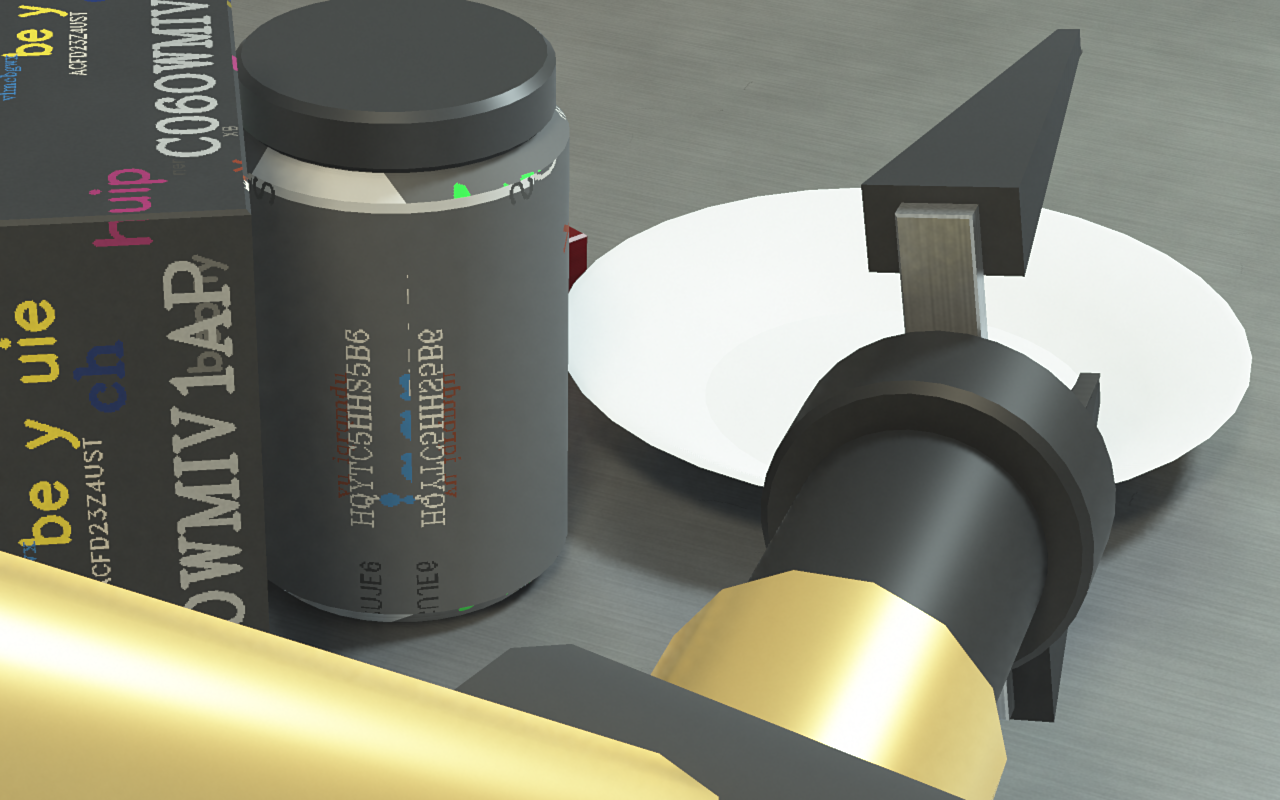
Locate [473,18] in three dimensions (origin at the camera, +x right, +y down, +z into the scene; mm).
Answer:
(-39, -90, 797)

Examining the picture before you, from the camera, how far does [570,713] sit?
0.483 metres

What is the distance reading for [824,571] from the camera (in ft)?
1.799

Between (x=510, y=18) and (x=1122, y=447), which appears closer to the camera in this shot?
(x=510, y=18)

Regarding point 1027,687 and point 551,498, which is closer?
point 1027,687

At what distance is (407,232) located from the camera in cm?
75.7

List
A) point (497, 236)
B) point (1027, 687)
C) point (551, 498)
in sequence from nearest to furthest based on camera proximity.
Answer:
point (1027, 687) → point (497, 236) → point (551, 498)

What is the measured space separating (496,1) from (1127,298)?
315mm

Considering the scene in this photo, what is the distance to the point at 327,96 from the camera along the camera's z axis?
755 mm

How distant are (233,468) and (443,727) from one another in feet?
0.557

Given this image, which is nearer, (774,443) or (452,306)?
(452,306)

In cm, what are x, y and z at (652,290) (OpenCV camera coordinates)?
(0.3, -3.0, 93.5)

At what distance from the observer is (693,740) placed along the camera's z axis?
47.8 centimetres

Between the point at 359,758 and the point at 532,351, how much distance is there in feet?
1.269

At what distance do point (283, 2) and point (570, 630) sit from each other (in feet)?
1.362

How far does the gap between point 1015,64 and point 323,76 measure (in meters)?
0.170

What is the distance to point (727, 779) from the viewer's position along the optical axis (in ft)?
1.541

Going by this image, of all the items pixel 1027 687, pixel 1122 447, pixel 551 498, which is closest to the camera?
pixel 1027 687

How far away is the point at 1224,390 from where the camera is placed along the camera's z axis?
0.876 meters

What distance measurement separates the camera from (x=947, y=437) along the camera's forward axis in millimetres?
589

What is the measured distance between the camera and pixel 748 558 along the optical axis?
84.1 centimetres

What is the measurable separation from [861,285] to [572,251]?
0.277ft

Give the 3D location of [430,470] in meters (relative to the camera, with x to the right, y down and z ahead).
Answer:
(-0.049, 0.016, 0.787)
